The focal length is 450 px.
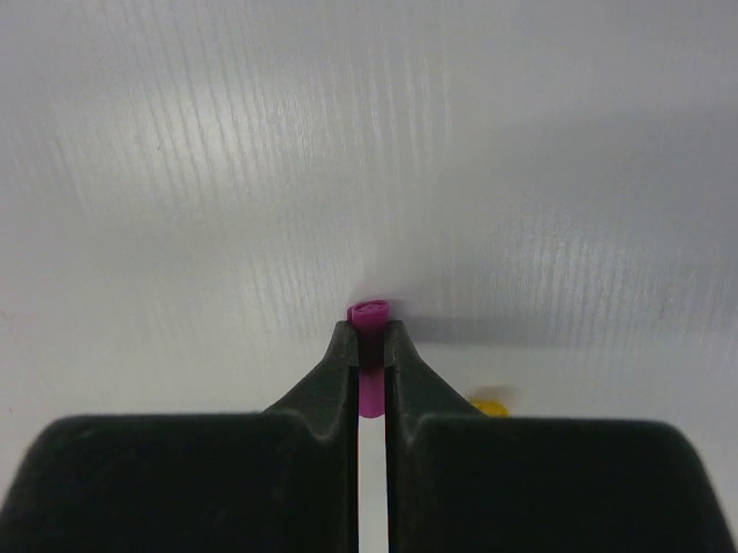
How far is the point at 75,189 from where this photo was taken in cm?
14.2

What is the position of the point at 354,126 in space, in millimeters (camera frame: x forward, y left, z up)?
(124, 6, 43)

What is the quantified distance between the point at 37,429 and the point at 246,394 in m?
0.100

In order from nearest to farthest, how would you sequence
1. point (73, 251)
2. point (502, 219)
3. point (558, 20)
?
point (558, 20) < point (502, 219) < point (73, 251)

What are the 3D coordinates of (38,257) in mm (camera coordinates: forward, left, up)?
(154, 117, 9)

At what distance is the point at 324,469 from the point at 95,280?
0.141 m

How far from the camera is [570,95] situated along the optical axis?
11.5 cm

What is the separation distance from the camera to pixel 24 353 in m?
0.173

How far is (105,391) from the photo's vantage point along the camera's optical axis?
17.6 centimetres

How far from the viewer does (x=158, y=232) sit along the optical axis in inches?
5.71

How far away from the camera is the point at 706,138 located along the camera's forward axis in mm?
115

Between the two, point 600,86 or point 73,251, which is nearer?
point 600,86

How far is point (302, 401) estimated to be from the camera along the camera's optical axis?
0.083m

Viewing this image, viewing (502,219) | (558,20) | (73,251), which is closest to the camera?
(558,20)

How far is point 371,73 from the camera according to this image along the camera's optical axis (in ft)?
0.388

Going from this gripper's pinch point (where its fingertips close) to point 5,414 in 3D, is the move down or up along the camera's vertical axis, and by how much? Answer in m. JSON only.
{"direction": "down", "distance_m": 0.040}

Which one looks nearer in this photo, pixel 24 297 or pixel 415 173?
pixel 415 173

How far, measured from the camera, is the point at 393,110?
0.398 ft

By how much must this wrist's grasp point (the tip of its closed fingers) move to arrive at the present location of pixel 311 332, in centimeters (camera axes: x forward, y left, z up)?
(0.4, 2.1, -0.1)

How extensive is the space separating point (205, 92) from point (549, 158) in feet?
0.316

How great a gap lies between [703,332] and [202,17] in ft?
0.558

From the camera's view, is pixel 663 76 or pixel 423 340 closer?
pixel 663 76

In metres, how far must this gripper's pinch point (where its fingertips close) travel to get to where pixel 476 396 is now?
0.044

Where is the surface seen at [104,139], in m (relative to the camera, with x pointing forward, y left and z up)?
(0.134, 0.082, 0.043)

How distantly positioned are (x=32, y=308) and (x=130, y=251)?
0.166ft

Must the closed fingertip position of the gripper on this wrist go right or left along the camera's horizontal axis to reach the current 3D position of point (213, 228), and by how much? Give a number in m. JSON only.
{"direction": "left", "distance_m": 0.050}

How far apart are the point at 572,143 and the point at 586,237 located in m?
0.027
